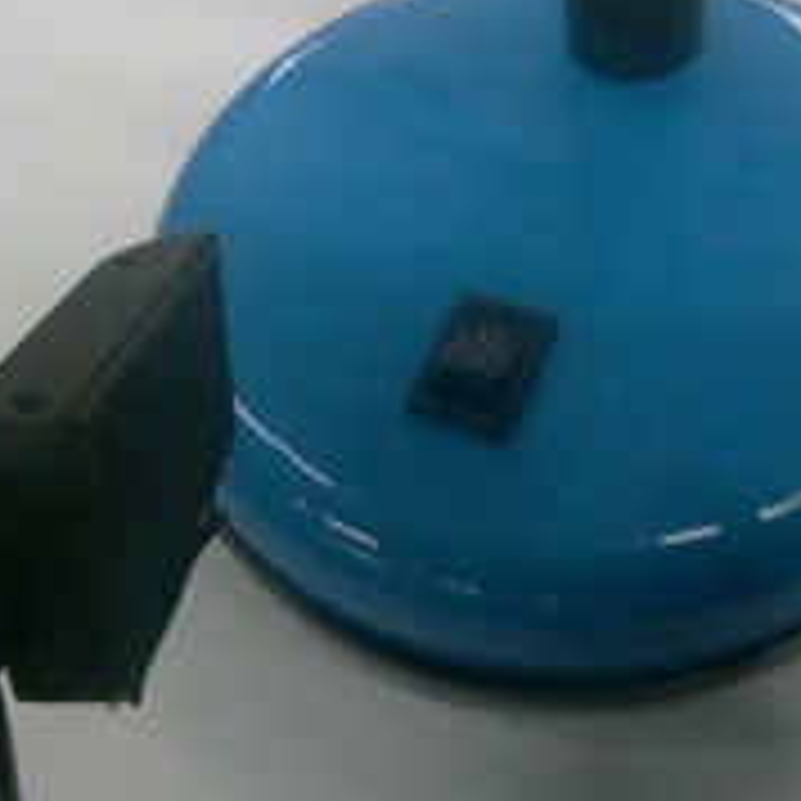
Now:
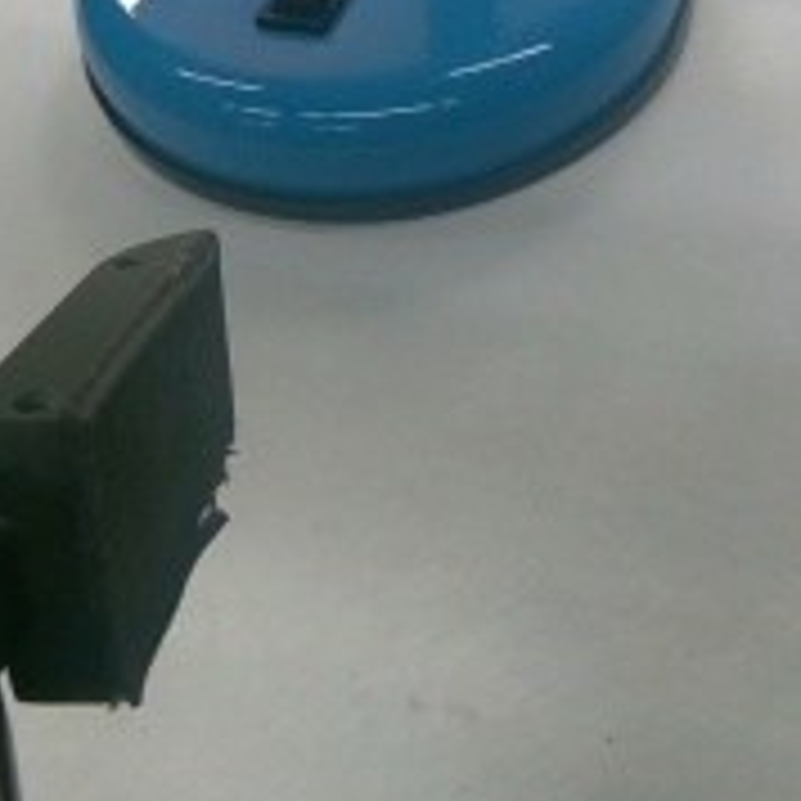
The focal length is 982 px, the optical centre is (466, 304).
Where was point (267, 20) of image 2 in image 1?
[422, 408]
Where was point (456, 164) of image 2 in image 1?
[691, 654]
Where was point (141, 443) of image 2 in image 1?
on the gripper
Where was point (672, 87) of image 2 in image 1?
out of view
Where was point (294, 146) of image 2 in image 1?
[458, 619]
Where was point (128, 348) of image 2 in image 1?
on the gripper
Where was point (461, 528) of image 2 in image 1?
out of view
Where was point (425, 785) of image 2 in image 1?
out of view
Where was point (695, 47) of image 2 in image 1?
out of view
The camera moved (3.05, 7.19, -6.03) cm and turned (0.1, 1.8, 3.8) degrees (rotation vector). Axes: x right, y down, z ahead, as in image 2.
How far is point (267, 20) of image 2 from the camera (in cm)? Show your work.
Match in image 1: (422, 408)
Lens distortion: small
Corrected for the turn = (422, 408) rotated by (-0.1, -1.8, -3.8) degrees = (398, 414)
Shift in y = 414 - 20 = 394 px
Pixels from centre = 414 - 304 = 110 px
Depth = (focal length * move down - pixels from centre * move ahead) / shift = (982 * 7.19 - 110 * (-6.03)) / 394 = (7060.58 - (-663.3)) / 394 = 7723.88 / 394 = 19.6 cm
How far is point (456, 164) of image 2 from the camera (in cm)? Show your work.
Match in image 1: (691, 654)
Lens distortion: small
Corrected for the turn = (691, 654) rotated by (-0.1, -1.8, -3.8) degrees = (681, 639)
Shift in y = 639 - 164 = 475 px
Pixels from centre = 639 - 304 = 335 px
Depth = (focal length * move down - pixels from centre * move ahead) / shift = (982 * 7.19 - 335 * (-6.03)) / 475 = (7060.58 - (-2020.05)) / 475 = 9080.63 / 475 = 19.1 cm
